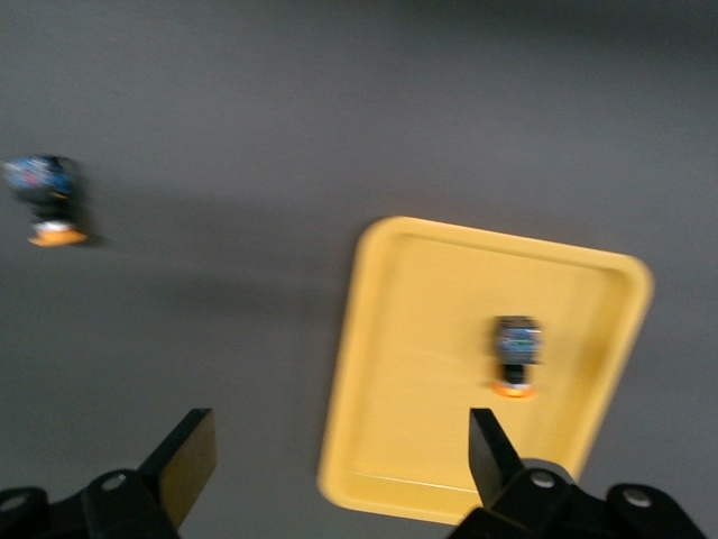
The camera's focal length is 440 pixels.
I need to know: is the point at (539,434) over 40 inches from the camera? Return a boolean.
false
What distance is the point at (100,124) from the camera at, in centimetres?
Looks like 38.8 centimetres.
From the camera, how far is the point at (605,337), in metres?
The point at (605,337) sits about 0.420 metres away.
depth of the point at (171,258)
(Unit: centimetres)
About 42.5 centimetres from the camera.
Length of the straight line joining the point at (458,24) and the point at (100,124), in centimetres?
Looks like 32.5 centimetres.
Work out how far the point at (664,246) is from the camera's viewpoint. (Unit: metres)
Close to 0.408 metres.
